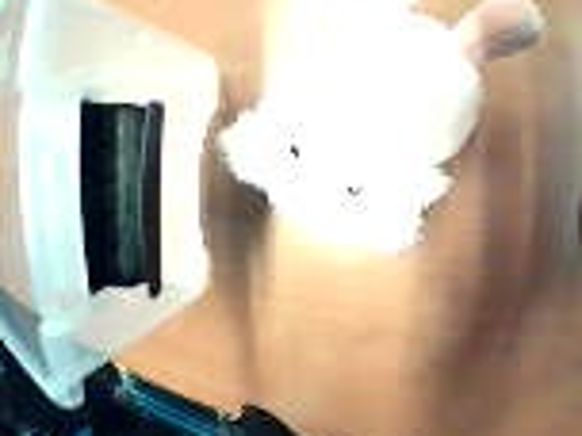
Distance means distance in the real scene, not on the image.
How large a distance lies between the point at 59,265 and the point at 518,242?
0.300m

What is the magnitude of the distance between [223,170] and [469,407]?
32.3 cm

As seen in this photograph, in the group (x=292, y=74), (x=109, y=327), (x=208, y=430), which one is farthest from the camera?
(x=208, y=430)

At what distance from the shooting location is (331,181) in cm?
15.8

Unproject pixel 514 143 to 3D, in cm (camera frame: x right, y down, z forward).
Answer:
(16.1, -5.5, 17.4)

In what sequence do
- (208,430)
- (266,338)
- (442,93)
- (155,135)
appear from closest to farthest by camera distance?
1. (442,93)
2. (155,135)
3. (266,338)
4. (208,430)

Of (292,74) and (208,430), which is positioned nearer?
(292,74)

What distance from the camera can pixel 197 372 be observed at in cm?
32.9

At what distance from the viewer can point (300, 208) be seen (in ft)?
0.579

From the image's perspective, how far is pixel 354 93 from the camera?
0.134 meters

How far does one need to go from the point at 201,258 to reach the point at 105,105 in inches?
6.99

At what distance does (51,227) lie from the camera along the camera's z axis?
0.388 ft

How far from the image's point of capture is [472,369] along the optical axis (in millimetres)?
206

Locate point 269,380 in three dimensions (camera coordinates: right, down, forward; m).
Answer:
(-0.021, 0.179, 0.287)

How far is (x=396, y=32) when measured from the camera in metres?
0.118

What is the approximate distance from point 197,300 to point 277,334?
10.1 cm

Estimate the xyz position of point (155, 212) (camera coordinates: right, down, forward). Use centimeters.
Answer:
(-7.9, -0.4, 15.6)

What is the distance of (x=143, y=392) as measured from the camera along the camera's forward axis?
0.460 m

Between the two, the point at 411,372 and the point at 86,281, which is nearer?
the point at 86,281

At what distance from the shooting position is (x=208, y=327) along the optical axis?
30.6cm

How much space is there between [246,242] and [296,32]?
192 mm

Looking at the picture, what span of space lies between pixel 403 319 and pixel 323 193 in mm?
139

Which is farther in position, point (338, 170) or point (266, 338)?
point (266, 338)
